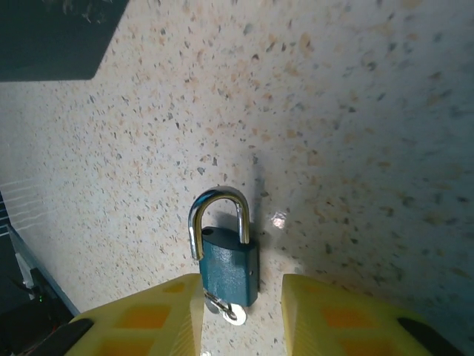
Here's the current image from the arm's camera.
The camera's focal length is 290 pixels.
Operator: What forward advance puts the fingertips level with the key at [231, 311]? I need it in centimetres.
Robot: around 1.4 centimetres
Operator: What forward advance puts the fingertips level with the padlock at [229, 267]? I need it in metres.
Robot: around 0.011 metres
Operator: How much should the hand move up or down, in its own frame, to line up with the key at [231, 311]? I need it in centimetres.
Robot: down: 2.8 centimetres
